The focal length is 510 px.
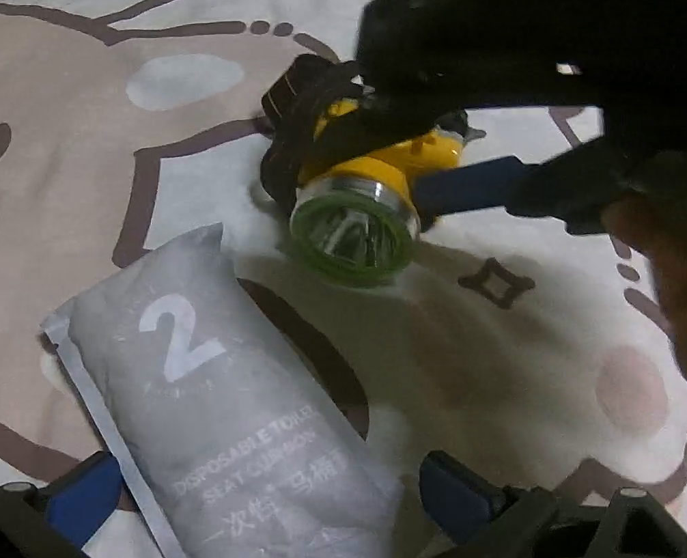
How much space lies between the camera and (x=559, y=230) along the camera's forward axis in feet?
0.818

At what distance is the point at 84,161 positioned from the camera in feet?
0.709

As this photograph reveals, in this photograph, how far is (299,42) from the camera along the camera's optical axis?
0.943 ft

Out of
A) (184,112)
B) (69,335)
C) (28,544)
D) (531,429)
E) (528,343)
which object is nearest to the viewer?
(28,544)

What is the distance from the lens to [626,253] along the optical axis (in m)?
0.248

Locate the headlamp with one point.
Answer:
[359, 202]

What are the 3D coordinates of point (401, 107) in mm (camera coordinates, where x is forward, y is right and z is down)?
(129, 16, -45)

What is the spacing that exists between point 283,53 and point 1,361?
225 millimetres

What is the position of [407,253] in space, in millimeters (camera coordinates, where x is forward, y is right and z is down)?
(194, 24, -10)

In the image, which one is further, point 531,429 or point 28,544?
point 531,429

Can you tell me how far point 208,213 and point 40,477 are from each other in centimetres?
12.8

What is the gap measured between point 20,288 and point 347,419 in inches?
5.30

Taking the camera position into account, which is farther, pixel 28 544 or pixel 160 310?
pixel 160 310

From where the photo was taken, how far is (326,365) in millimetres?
185

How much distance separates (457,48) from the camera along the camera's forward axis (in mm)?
100

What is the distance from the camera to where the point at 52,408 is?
5.87 inches

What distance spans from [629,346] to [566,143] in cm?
13.4

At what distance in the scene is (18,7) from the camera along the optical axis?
26.2 cm
